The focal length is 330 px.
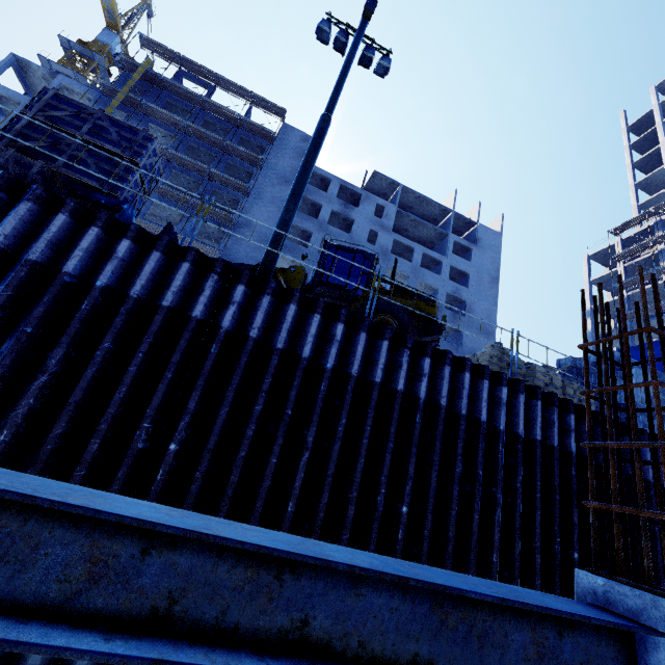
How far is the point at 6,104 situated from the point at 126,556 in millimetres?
47436

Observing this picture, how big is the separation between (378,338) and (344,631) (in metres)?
5.60

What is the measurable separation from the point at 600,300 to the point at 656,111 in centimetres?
6916

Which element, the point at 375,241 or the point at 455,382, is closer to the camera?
the point at 455,382

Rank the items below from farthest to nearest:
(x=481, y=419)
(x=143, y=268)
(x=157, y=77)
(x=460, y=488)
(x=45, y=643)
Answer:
(x=157, y=77) → (x=481, y=419) → (x=460, y=488) → (x=143, y=268) → (x=45, y=643)

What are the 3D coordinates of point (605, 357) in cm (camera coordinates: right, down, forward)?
(210, 20, 256)

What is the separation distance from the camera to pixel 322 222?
36500 millimetres

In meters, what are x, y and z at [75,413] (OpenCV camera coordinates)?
(-3.65, 1.14, 4.71)

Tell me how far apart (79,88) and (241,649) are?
45835 millimetres

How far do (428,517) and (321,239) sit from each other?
3285 centimetres

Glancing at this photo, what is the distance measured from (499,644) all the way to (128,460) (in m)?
4.87

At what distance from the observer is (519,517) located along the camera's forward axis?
257 inches

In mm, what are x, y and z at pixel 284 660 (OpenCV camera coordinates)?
(-179, 1211, 1229)

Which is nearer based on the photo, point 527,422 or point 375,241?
point 527,422

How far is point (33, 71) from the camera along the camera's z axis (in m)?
31.7

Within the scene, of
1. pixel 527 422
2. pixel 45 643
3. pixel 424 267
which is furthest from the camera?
pixel 424 267

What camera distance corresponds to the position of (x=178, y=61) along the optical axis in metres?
35.7

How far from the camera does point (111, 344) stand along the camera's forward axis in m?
5.11

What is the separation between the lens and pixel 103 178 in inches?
243

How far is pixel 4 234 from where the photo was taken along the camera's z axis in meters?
5.05

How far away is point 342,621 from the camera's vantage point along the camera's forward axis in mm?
1371

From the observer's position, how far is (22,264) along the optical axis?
502 cm

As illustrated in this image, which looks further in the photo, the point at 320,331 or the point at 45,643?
the point at 320,331
